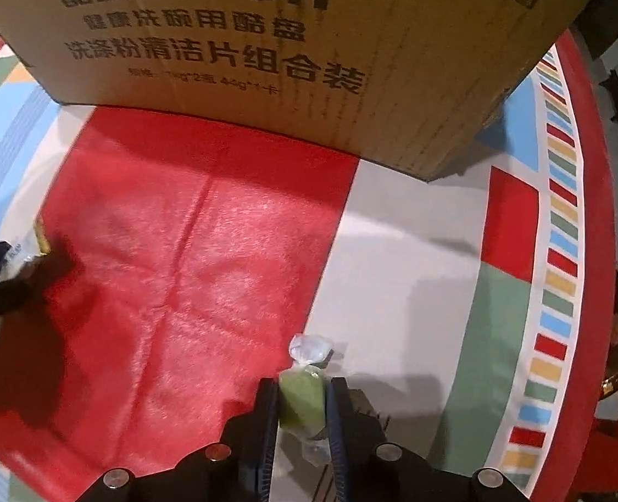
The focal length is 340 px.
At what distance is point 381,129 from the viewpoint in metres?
0.132

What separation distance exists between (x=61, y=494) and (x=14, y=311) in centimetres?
10.1

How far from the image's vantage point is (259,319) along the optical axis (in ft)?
0.453

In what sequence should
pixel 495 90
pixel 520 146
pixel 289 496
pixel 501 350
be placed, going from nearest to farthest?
pixel 495 90, pixel 289 496, pixel 501 350, pixel 520 146

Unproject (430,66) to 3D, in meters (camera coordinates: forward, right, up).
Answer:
(0.090, 0.037, 0.059)

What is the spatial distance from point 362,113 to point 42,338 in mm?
181

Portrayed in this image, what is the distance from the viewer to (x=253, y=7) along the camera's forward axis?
0.276 ft

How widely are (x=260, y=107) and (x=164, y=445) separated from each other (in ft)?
0.506

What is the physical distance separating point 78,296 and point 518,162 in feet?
0.822

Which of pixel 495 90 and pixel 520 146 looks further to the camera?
pixel 520 146

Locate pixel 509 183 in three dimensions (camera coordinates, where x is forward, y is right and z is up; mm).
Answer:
(167, 114, 42)

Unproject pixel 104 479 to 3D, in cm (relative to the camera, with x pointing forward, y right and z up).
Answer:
(5.3, -4.7, -5.0)

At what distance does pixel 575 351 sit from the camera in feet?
0.470

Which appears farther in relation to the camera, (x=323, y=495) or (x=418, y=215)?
(x=418, y=215)

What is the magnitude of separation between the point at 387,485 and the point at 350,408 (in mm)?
32

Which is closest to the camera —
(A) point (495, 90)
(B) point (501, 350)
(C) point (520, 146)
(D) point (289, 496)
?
(A) point (495, 90)

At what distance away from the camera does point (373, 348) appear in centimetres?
13.8

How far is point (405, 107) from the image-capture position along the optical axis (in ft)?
0.371

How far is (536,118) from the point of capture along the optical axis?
0.186m

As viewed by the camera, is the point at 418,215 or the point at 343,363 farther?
the point at 418,215

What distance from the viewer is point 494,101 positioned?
9.2 cm

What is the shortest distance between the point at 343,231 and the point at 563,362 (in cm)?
14.4

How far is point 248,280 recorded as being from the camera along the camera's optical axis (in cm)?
14.2
